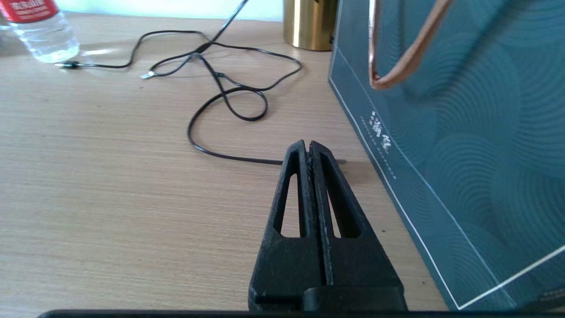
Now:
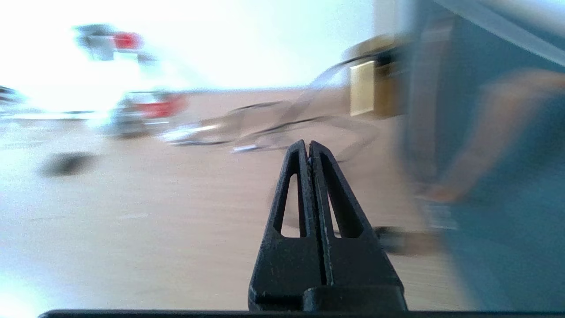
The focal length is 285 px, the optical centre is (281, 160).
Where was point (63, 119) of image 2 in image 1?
out of view
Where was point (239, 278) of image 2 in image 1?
[121, 220]
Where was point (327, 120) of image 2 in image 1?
[249, 53]
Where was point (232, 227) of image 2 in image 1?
[118, 162]
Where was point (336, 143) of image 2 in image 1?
[258, 76]
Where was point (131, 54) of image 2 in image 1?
out of view
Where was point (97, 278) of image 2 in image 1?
out of view
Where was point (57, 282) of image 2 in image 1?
out of view
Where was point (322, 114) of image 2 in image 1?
[244, 48]
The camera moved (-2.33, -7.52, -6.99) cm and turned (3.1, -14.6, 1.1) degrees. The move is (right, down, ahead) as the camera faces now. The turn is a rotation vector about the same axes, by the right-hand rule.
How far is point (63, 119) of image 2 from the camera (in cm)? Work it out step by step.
In image 1: out of view, so can't triangulate
Depth by eye: about 79.5 cm
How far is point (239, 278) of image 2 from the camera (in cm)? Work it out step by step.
In image 1: (121, 220)
Lens distortion: small
Without the rotation = (121, 220) rotated by (-3.1, 14.6, -1.1) degrees = (206, 232)
Shift in y = 232 - 278 = -46 px
Pixels from centre = 232 - 160 = 72 px
Depth = (focal length * move down - pixels from centre * move ahead) / shift = (285 * (-7.52) - 72 * (-6.99)) / (-46) = (-2143.2 - (-503.28)) / (-46) = -1639.92 / (-46) = 35.7 cm
